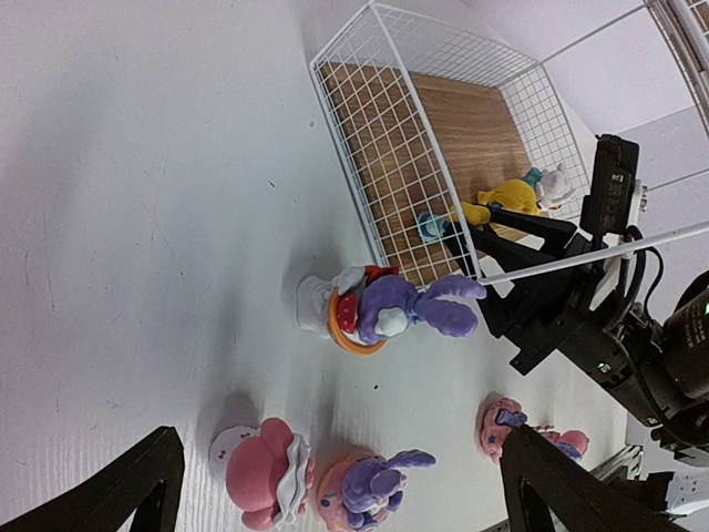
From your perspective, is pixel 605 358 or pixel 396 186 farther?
pixel 396 186

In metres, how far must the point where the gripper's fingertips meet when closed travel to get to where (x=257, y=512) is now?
0.094

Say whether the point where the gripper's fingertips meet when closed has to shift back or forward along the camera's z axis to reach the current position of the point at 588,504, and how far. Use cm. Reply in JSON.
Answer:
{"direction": "back", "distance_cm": 4.1}

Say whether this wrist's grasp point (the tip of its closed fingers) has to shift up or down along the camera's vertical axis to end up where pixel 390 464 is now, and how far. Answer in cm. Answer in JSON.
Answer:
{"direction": "down", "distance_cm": 5.6}

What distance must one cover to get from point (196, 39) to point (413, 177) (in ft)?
0.658

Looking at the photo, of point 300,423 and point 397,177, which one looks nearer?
point 300,423

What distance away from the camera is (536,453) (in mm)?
75

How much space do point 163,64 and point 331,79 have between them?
0.420ft

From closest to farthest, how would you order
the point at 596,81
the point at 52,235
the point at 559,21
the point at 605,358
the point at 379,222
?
the point at 52,235 < the point at 605,358 < the point at 379,222 < the point at 559,21 < the point at 596,81

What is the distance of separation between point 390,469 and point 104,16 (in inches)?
13.29

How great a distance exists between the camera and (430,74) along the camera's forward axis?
0.350 m

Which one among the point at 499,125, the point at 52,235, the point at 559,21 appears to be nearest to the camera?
the point at 52,235

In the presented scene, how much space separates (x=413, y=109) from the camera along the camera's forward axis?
12.48 inches

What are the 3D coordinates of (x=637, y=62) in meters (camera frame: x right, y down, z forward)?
(0.592, -0.396, 0.525)

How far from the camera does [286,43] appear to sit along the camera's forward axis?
0.270 m

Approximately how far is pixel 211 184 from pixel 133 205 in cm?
5.0

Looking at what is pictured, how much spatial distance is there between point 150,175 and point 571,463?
230 mm

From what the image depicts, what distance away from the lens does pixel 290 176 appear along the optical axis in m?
0.249

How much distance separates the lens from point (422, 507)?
0.841ft

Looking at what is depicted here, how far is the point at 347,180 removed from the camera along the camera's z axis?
10.86 inches

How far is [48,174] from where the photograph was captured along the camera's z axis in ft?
0.528

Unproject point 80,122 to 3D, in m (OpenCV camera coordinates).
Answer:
(-0.155, -0.081, 0.175)

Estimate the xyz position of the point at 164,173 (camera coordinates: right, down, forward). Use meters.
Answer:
(-0.105, -0.051, 0.201)

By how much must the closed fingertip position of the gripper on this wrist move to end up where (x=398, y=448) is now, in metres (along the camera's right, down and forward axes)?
(0.041, 0.087, 0.162)

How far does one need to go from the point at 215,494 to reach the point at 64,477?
0.283 feet

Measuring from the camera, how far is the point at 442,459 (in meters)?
0.277

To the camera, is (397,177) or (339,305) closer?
(339,305)
